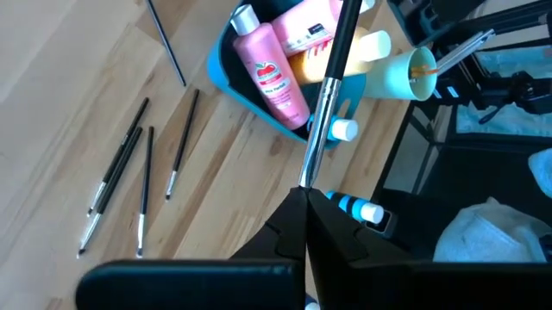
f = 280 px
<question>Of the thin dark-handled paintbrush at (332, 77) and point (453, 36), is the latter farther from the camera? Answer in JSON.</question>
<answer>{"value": true}</answer>
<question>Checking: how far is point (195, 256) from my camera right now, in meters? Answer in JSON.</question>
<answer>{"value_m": 0.370}</answer>
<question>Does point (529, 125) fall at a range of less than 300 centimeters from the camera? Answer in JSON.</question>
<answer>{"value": true}</answer>
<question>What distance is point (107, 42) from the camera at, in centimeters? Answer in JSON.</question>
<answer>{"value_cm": 29.3}</answer>
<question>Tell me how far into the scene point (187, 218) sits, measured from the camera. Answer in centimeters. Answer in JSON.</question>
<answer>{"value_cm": 35.9}</answer>
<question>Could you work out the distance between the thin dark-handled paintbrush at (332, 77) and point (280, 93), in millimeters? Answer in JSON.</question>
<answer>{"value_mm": 245}</answer>
